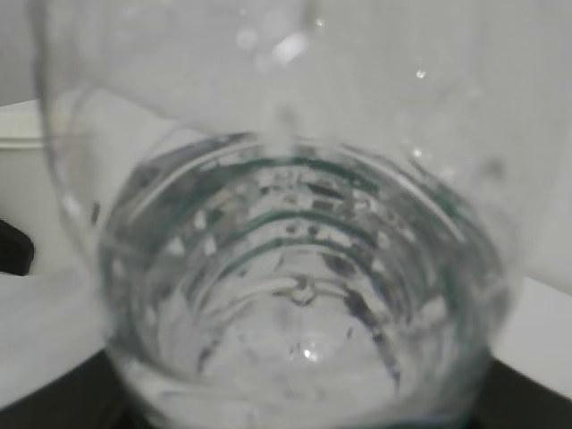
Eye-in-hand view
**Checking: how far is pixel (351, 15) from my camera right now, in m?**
0.496 m.

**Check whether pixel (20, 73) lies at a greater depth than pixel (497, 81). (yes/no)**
Yes.

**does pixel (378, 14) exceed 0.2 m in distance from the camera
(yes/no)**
Yes.

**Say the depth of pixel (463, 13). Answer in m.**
0.434 m.

